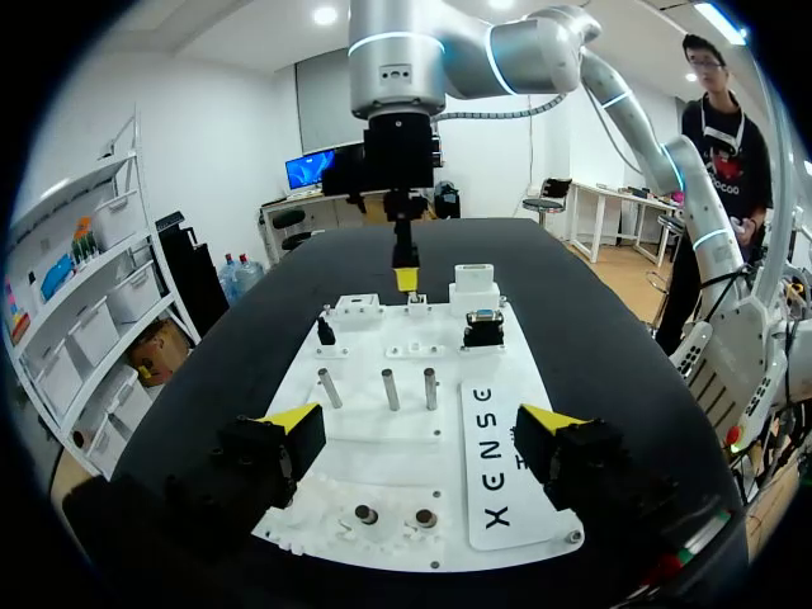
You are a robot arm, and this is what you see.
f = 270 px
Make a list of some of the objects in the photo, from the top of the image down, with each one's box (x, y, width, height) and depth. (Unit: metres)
1. computer monitor: [285, 150, 50, 42], 2.431 m
2. black stool: [523, 178, 49, 48], 2.178 m
3. black stool: [273, 209, 39, 42], 1.998 m
4. white assembly board: [254, 294, 330, 278], 0.163 m
5. black plastic part: [463, 312, 41, 36], 0.246 m
6. black plastic part: [317, 316, 19, 30], 0.263 m
7. metal peg: [318, 368, 25, 41], 0.190 m
8. metal peg: [424, 368, 14, 43], 0.185 m
9. metal peg: [382, 369, 18, 42], 0.184 m

